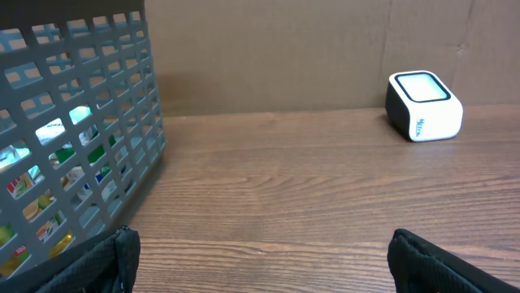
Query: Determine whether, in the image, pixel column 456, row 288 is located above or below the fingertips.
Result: Below
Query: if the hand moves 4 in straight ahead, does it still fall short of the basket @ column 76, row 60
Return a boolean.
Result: True
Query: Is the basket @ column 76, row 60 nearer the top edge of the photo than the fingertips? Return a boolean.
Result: True
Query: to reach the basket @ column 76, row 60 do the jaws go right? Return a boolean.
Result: False
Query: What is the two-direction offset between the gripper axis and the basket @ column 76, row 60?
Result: Left by 6.4 in; up by 1.5 in
